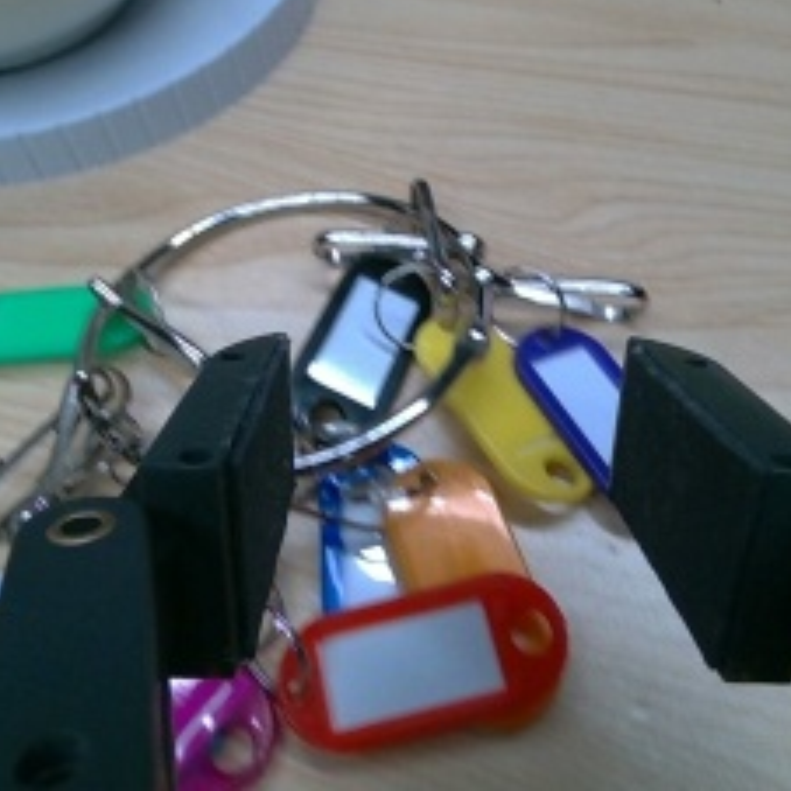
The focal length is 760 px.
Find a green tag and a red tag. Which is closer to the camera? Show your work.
Green tag: pixel (15, 327), depth: about 16.8 cm
Red tag: pixel (414, 666), depth: about 12.2 cm
Comparison: 12.2 < 16.8
Closer: red tag
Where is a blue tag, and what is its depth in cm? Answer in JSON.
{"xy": [568, 369], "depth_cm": 15.5}
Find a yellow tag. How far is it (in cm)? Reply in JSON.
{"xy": [502, 414], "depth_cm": 14.8}
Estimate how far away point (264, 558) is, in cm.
8.5
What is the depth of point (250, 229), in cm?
18.7
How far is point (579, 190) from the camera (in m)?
0.19
